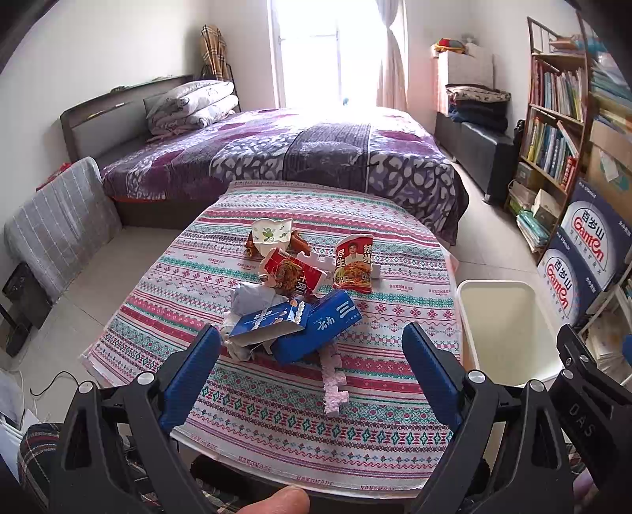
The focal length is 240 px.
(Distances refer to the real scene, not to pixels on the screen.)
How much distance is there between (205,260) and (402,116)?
60.40 inches

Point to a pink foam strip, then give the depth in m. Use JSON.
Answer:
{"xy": [336, 381], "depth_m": 0.258}

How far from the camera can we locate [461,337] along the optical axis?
1.016 ft

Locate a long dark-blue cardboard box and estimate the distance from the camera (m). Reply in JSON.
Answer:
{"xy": [320, 327], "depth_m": 0.288}

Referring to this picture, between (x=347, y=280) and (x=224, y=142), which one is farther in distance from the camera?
(x=224, y=142)

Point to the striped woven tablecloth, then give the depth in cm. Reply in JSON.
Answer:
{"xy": [277, 419], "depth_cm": 24.7}

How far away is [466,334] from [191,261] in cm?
53.1

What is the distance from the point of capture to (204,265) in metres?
0.46

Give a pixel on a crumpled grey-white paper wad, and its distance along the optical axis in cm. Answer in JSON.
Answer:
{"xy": [252, 297], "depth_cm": 33.7}

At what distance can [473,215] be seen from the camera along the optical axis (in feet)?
3.46

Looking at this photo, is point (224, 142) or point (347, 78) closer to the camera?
point (224, 142)

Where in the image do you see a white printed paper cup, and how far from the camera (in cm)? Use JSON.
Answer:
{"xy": [270, 233], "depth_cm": 48.0}

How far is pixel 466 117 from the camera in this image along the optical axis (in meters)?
1.32

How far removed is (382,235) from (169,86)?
93.69 inches

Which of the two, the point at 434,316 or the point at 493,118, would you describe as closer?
the point at 434,316

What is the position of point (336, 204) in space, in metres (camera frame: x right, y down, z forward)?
(0.063, -0.144, 0.595)

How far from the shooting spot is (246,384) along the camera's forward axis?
0.28 meters

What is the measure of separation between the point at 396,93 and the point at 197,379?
8.887 feet

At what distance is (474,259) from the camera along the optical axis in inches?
31.88

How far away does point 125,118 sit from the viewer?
1200mm

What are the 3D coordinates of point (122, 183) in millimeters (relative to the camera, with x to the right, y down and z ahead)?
(-968, -403, 922)

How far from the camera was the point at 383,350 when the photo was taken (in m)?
0.31
